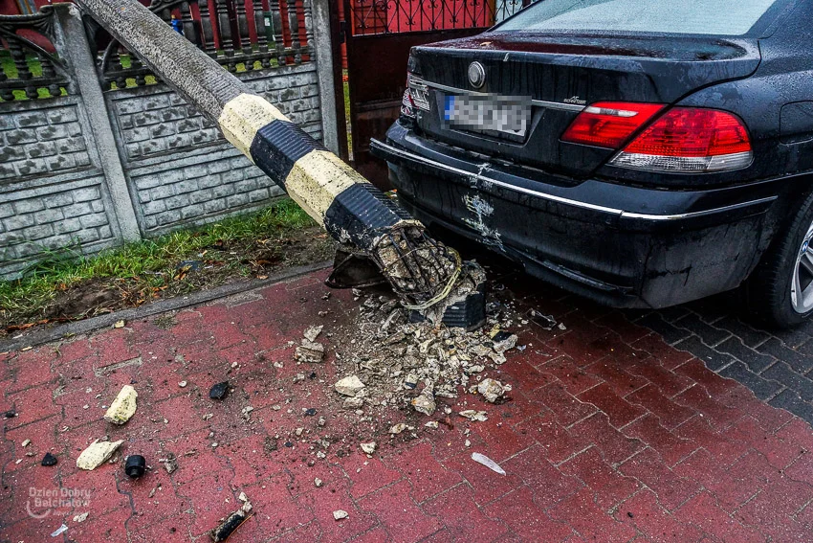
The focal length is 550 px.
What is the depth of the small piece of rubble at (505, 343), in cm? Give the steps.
Edges: (493, 342), (517, 342)
Physical span ≈ 13.0 cm
Span in pixels = 517 − 493 = 24 px
Depth = focal length × physical span ÷ span in pixels = 550 × 13.0 ÷ 24 = 297.9 cm
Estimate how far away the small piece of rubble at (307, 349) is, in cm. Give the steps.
Edges: (294, 353), (325, 353)
Physical span ≈ 16.4 cm
Span in pixels = 325 − 294 = 31 px
Depth = focal length × physical span ÷ span in pixels = 550 × 16.4 ÷ 31 = 291.0 cm
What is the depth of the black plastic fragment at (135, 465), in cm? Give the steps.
Edges: (135, 454), (135, 479)
Physical span ≈ 10.4 cm
Span in pixels = 479 − 454 = 25 px
Depth = focal length × physical span ÷ span in pixels = 550 × 10.4 ÷ 25 = 228.8 cm
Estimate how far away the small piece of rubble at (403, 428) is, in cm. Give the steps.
Edges: (389, 432), (414, 426)
Physical span ≈ 11.6 cm
Span in pixels = √((414 − 389)² + (432 − 426)²) = 26 px
Depth = focal length × physical span ÷ span in pixels = 550 × 11.6 ÷ 26 = 245.4 cm
